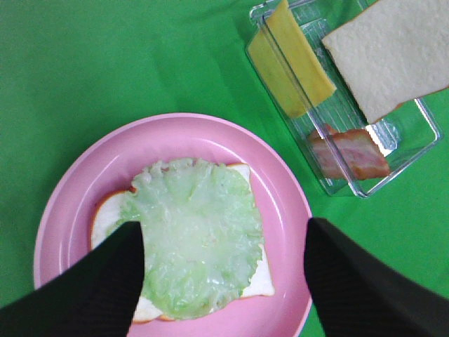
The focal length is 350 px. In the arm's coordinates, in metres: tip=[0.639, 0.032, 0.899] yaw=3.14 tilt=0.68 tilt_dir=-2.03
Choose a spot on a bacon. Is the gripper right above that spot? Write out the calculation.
Bacon: pixel (360, 152)
Where the gripper would land: (152, 240)
Error right in the image ≈ 0.154 m
Error up in the image ≈ 0.068 m
Image right, in the arm's axes = (cos(yaw), sin(yaw)) = (cos(3.14), sin(3.14)) = (-1.000, 0.002)
Image up, in the arm's axes = (-sin(yaw), cos(yaw)) = (-0.002, -1.000)
Move = error right * image right + error up * image up = 0.154 * (-1.000, 0.002) + 0.068 * (-0.002, -1.000) = (-0.154, -0.068) m
Target = tip + move = (0.639, 0.032) + (-0.154, -0.068) = (0.485, -0.036) m
Length of the move = sqrt((-0.154)^2 + (-0.068)^2) = 0.168 m
Lined up (within 0.02 m)? 0.168 >= 0.02, so no
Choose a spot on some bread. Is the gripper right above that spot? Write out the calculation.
Bread: pixel (389, 53)
Where the gripper would land: (152, 240)
Error right in the image ≈ 0.215 m
Error up in the image ≈ 0.177 m
Image right, in the arm's axes = (cos(yaw), sin(yaw)) = (cos(3.14), sin(3.14)) = (-1.000, 0.002)
Image up, in the arm's axes = (-sin(yaw), cos(yaw)) = (-0.002, -1.000)
Move = error right * image right + error up * image up = 0.215 * (-1.000, 0.002) + 0.177 * (-0.002, -1.000) = (-0.215, -0.177) m
Target = tip + move = (0.639, 0.032) + (-0.215, -0.177) = (0.424, -0.145) m
Length of the move = sqrt((-0.215)^2 + (-0.177)^2) = 0.278 m
Lined up (within 0.02 m)? 0.278 >= 0.02, so no
